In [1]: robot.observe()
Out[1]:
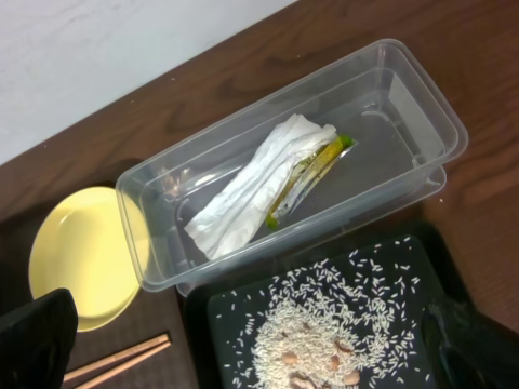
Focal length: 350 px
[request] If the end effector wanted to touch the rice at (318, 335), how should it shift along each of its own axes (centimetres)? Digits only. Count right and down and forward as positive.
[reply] (+7.6, +21.5, +19.9)
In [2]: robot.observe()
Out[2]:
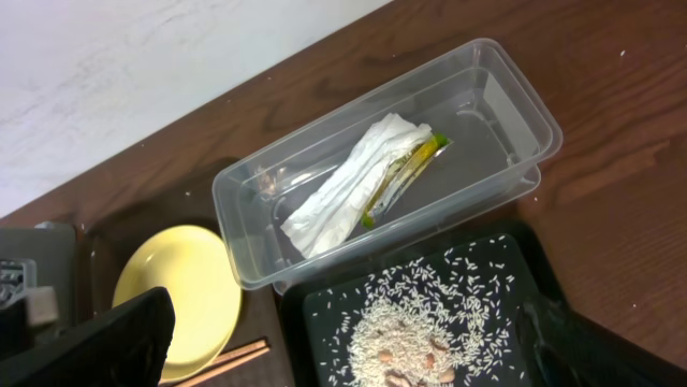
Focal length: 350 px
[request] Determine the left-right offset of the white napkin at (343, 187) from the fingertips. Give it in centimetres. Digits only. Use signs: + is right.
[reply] +0.2
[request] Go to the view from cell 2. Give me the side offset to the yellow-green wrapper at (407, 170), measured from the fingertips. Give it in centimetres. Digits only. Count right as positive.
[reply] +7.2
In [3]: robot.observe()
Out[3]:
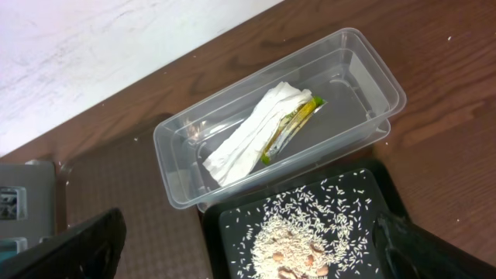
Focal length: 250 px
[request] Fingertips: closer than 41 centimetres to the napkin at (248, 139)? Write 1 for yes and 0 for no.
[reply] 1
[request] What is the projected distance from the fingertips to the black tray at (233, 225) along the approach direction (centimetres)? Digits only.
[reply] 23.4
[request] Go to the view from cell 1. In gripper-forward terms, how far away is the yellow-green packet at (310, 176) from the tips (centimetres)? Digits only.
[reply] 29.0
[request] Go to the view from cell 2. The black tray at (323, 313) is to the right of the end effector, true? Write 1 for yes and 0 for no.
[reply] 0
